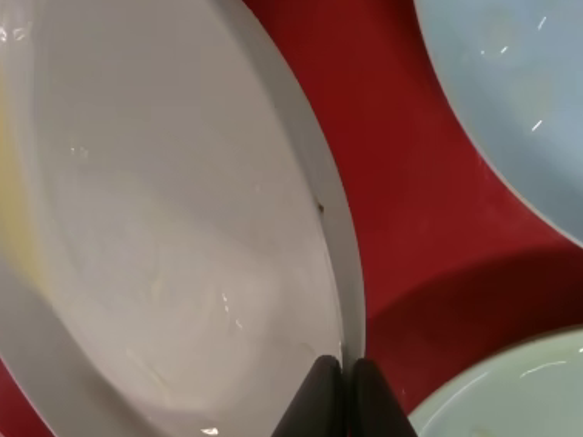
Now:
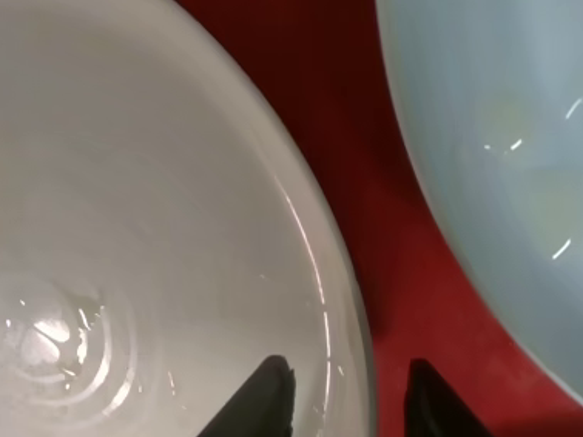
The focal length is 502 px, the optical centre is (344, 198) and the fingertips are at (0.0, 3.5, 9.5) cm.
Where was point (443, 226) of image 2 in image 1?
[455, 111]
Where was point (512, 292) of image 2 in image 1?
[501, 156]
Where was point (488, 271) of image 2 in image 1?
[483, 141]
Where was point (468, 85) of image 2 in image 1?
[468, 9]
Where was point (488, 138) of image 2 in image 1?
[483, 45]
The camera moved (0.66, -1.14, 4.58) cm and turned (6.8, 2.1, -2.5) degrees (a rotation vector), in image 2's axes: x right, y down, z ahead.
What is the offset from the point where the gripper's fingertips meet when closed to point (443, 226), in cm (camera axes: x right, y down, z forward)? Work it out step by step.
Same point in image 1: (455, 111)
Lens distortion: small
With the camera's turn undone = (455, 111) rotated by (-6.8, -2.1, 2.5) degrees = (437, 176)
Parallax in y = 176 − 226 = -50 px
Pixels from centre = 176 − 198 = -22 px
Depth = (focal length × move down − pixels from centre × move ahead) / parallax = (502 × (-1.14) − (-22) × 4.58) / (-50) = (-572.28 − (-100.76)) / (-50) = -471.52 / (-50) = 9.4 cm
Right of the camera = (x − centre x) × depth / focal length = (443 − 344) × 9.4 / 502 = 1.9 cm
Down from the camera = (y − centre y) × depth / focal length = (226 − 198) × 9.4 / 502 = 0.5 cm
Offset = (right, down, depth) − fingertips = (1.9, 0.5, 9.4) − (0.0, 3.5, 9.5) = (1.9, -3.0, -0.1) cm
Between the fingers? no
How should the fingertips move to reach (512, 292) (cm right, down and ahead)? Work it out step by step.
Same point in image 1: (501, 156)
Lens distortion: small
With the camera's turn undone = (501, 156) rotated by (-6.8, -2.1, 2.5) degrees = (481, 222)
Parallax in y = 222 − 292 = -70 px
Pixels from centre = 222 − 198 = 24 px
Depth = (focal length × move down − pixels from centre × move ahead) / parallax = (502 × (-1.14) − 24 × 4.58) / (-70) = (-572.28 − 109.92) / (-70) = -682.2 / (-70) = 9.7 cm
Right of the camera = (x − centre x) × depth / focal length = (512 − 344) × 9.7 / 502 = 3.2 cm
Down from the camera = (y − centre y) × depth / focal length = (292 − 198) × 9.7 / 502 = 1.8 cm
Offset = (right, down, depth) − fingertips = (3.2, 1.8, 9.7) − (0.0, 3.5, 9.5) = (3.2, -1.7, 0.2) cm
Between the fingers? maybe
